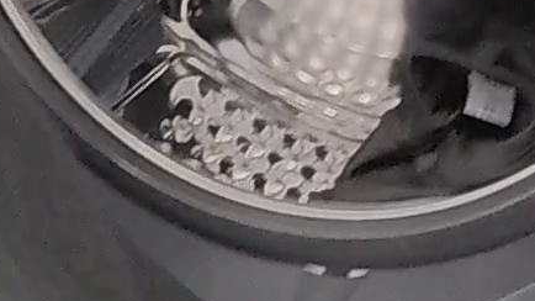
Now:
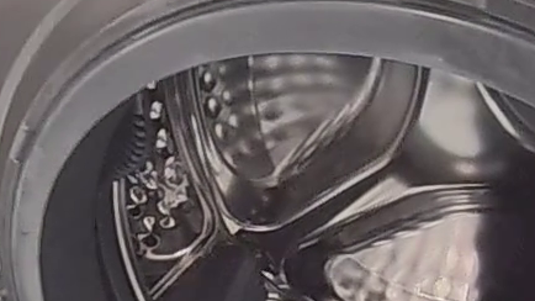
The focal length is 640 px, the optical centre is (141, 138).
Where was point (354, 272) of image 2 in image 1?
[261, 15]
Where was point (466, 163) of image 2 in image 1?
out of view
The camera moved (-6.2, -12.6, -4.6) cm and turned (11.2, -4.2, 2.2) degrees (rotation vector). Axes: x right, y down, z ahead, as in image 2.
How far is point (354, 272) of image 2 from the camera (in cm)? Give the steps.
Same point in image 1: (261, 15)
Lens distortion: too large to triangulate
Estimated depth ~ 54.5 cm
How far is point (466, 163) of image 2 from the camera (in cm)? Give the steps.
Same point in image 1: out of view, so can't triangulate
Estimated depth ~ 44.1 cm
